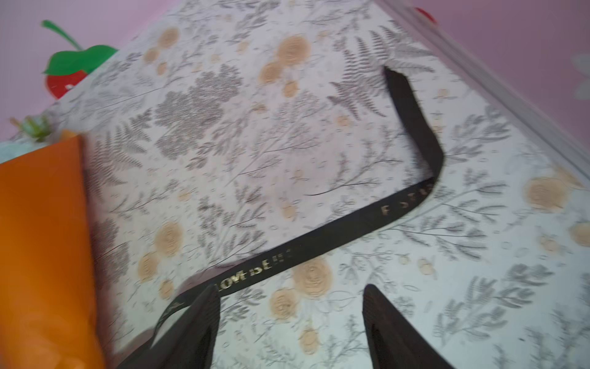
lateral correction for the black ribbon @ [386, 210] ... Right.
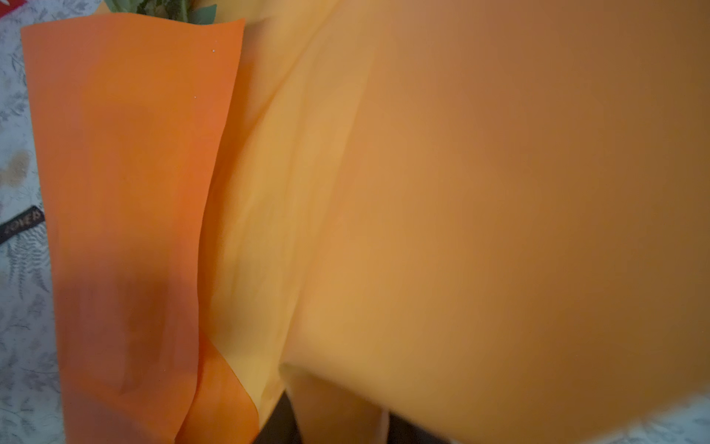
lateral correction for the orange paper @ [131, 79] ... Left.
